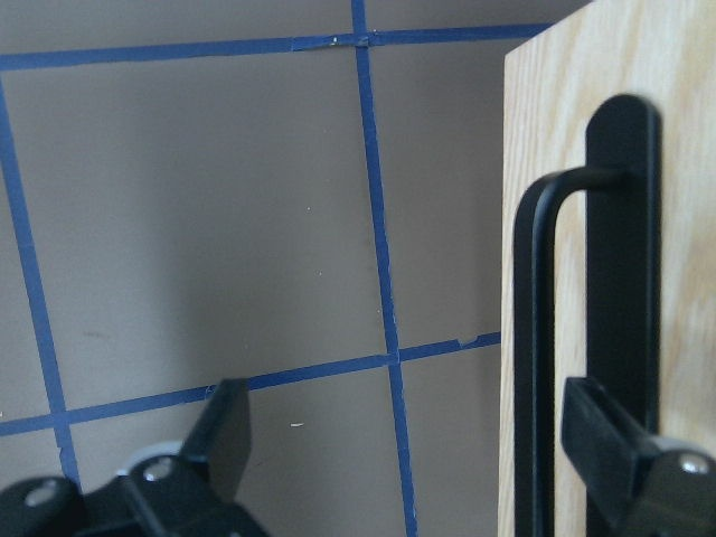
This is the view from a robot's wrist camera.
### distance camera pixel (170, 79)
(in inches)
About 13.8 inches.

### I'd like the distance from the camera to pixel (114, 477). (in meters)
About 0.372 meters.

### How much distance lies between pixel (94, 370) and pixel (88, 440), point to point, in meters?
About 0.050 meters.

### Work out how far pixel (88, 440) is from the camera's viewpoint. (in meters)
About 0.366 meters.

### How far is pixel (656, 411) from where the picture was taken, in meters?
About 0.180 meters.

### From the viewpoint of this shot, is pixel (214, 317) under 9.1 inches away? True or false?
False.

